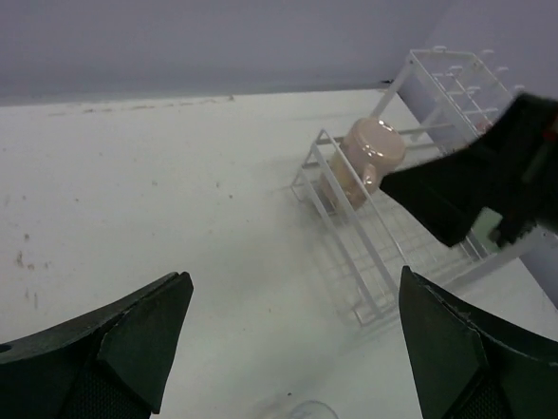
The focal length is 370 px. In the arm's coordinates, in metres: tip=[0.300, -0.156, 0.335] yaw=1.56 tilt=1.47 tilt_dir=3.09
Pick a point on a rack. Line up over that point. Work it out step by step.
Rack: pixel (378, 258)
Going straight down, the gripper lands at: (186, 416)
Offset right in the image ≈ 0.199 m
Offset up in the image ≈ 0.187 m
Image right, in the arm's axes = (cos(yaw), sin(yaw)) = (cos(1.56), sin(1.56)) = (0.011, 1.000)
Image up, in the arm's axes = (-sin(yaw), cos(yaw)) = (-1.000, 0.011)
Move = offset right × image right + offset up × image up = 0.199 × (0.011, 1.000) + 0.187 × (-1.000, 0.011) = (-0.185, 0.201) m
Target = tip + move = (0.300, -0.156) + (-0.185, 0.201) = (0.115, 0.045) m
Length of the move = √((-0.185)² + 0.201²) = 0.273 m
Lined up already (within 0.02 m)? 0.273 ≥ 0.02, so no
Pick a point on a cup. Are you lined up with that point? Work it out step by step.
Cup: pixel (372, 146)
Going straight down, the gripper lands at: (186, 416)
Offset right in the image ≈ 0.160 m
Offset up in the image ≈ 0.307 m
Image right, in the arm's axes = (cos(yaw), sin(yaw)) = (cos(1.56), sin(1.56)) = (0.011, 1.000)
Image up, in the arm's axes = (-sin(yaw), cos(yaw)) = (-1.000, 0.011)
Move = offset right × image right + offset up × image up = 0.160 × (0.011, 1.000) + 0.307 × (-1.000, 0.011) = (-0.305, 0.163) m
Target = tip + move = (0.300, -0.156) + (-0.305, 0.163) = (-0.005, 0.007) m
Length of the move = √((-0.305)² + 0.163²) = 0.346 m
Lined up (within 0.02 m)? 0.346 ≥ 0.02, so no
